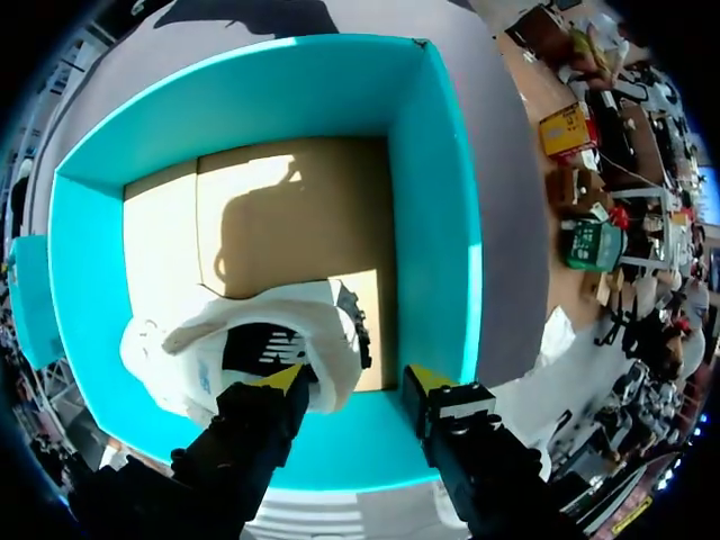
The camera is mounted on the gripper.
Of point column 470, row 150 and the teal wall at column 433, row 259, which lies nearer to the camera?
teal wall at column 433, row 259
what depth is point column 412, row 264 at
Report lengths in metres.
0.187
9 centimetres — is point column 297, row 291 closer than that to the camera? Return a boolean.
False
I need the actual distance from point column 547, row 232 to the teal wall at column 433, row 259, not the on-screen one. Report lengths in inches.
10.0
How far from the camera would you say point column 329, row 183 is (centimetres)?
22.2
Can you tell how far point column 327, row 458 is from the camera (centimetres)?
14.6
